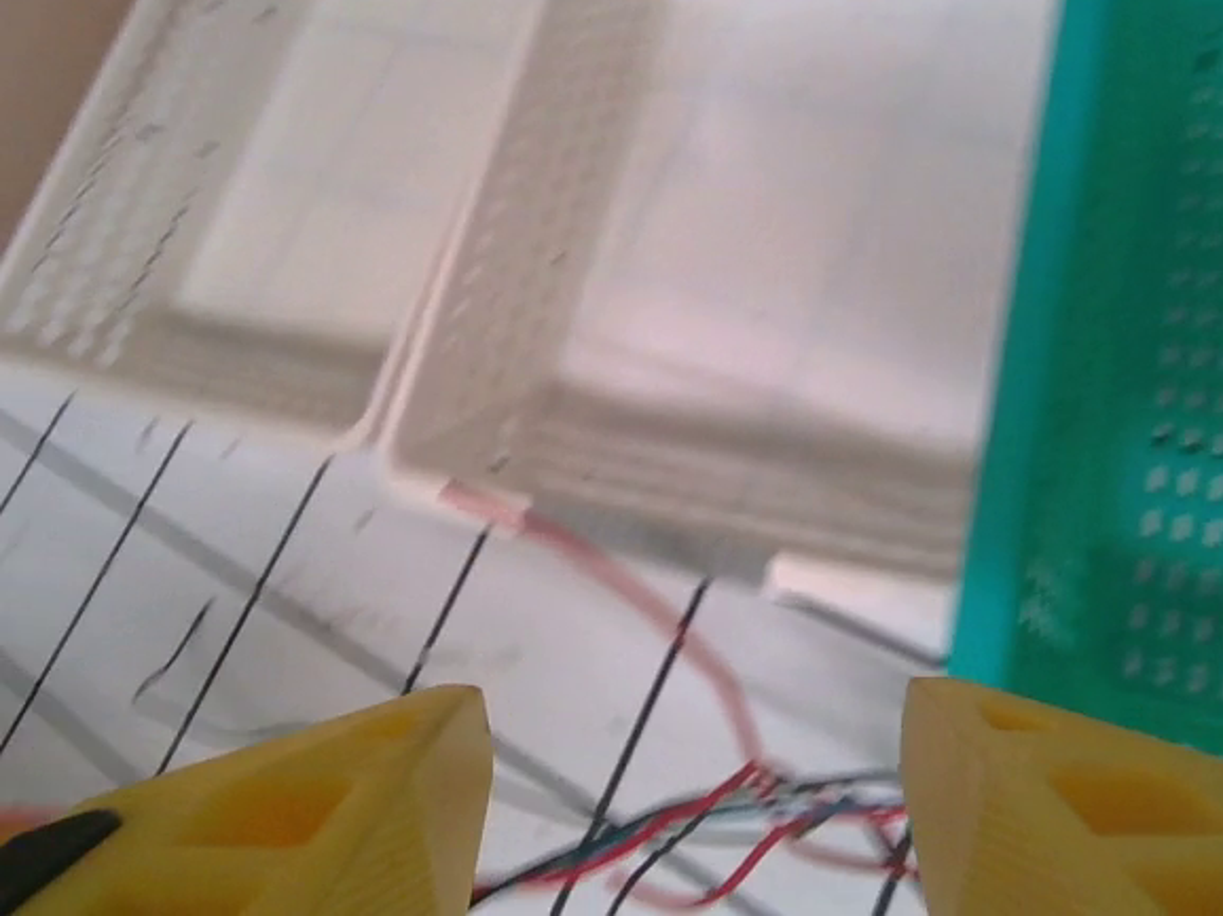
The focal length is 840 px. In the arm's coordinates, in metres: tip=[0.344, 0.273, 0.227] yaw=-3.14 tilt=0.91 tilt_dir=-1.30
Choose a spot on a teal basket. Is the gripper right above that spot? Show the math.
Teal basket: at (1158, 572)
Spot straight below the gripper: (897, 751)
Gap right in the picture: about 0.088 m
Gap up in the picture: about 0.051 m
Picture right, in the arm's axes = (cos(yaw), sin(yaw)) = (cos(-3.14), sin(-3.14)) = (-1.000, -0.002)
Picture up, in the arm's axes = (-sin(yaw), cos(yaw)) = (0.002, -1.000)
Move = gap right * picture right + gap up * picture up = 0.088 * (-1.000, -0.002) + 0.051 * (0.002, -1.000) = (-0.088, -0.051) m
Goal = tip + move = (0.344, 0.273) + (-0.088, -0.051) = (0.256, 0.222) m
Distance to move = sqrt((-0.088)^2 + (-0.051)^2) = 0.102 m
Lined up (within 0.02 m)? 0.102 >= 0.02, so no
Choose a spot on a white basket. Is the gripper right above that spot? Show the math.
White basket: at (656, 240)
Spot straight below the gripper: (897, 751)
Gap right in the picture: about -0.080 m
Gap up in the picture: about 0.213 m
Picture right, in the arm's axes = (cos(yaw), sin(yaw)) = (cos(-3.14), sin(-3.14)) = (-1.000, -0.002)
Picture up, in the arm's axes = (-sin(yaw), cos(yaw)) = (0.002, -1.000)
Move = gap right * picture right + gap up * picture up = -0.080 * (-1.000, -0.002) + 0.213 * (0.002, -1.000) = (0.080, -0.213) m
Goal = tip + move = (0.344, 0.273) + (0.080, -0.213) = (0.424, 0.060) m
Distance to move = sqrt(0.080^2 + (-0.213)^2) = 0.228 m
Lined up (within 0.02 m)? 0.228 >= 0.02, so no
